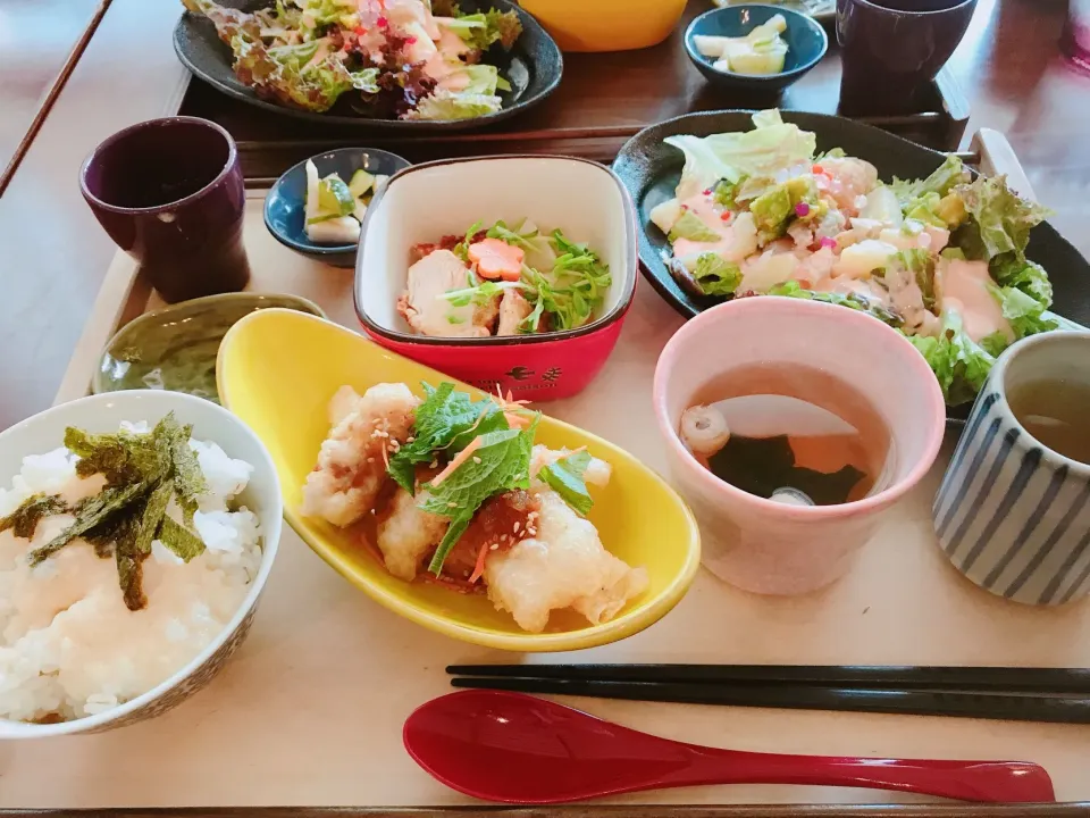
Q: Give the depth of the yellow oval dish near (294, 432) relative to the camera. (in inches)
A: 13 inches
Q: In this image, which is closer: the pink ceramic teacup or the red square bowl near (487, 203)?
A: The pink ceramic teacup
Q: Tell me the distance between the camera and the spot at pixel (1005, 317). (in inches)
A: 15 inches
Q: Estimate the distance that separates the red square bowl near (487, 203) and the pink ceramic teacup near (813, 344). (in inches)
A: 6 inches
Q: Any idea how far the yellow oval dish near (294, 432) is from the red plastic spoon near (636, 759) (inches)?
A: 6 inches
